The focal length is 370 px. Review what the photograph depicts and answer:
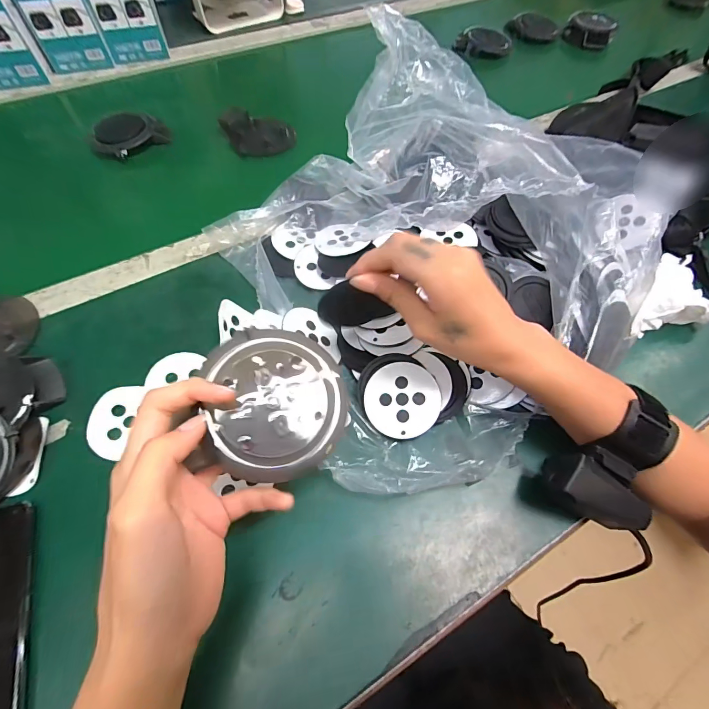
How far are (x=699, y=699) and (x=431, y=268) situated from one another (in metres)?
1.037

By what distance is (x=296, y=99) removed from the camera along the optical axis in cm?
80.6

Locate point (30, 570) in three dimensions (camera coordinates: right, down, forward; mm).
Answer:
(-222, 149, 256)

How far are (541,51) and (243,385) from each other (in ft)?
2.990

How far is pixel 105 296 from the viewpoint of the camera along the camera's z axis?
0.378m

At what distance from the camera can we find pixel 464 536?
274mm

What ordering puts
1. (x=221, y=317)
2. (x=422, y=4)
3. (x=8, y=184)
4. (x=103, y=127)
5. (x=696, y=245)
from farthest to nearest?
(x=422, y=4)
(x=8, y=184)
(x=103, y=127)
(x=696, y=245)
(x=221, y=317)

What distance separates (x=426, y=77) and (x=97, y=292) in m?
0.383

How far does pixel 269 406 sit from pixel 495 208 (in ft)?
1.082

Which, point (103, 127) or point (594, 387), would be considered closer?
point (594, 387)

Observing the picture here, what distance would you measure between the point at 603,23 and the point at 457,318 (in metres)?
0.883

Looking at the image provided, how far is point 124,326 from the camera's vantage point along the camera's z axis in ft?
1.216

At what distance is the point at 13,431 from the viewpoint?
283mm

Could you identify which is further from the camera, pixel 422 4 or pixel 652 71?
pixel 422 4

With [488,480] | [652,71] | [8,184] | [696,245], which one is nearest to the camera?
[488,480]

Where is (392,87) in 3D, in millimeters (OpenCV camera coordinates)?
(35, -248, 347)

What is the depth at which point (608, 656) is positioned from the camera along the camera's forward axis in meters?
0.829

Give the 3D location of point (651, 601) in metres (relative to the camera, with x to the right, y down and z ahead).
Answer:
(0.615, 0.511, 0.750)

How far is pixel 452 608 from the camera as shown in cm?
25.0

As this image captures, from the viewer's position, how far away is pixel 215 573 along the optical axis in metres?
0.199

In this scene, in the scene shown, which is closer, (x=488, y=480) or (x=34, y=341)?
(x=488, y=480)

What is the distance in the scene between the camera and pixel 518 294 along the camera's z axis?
0.342 m

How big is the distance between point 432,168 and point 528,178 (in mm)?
77
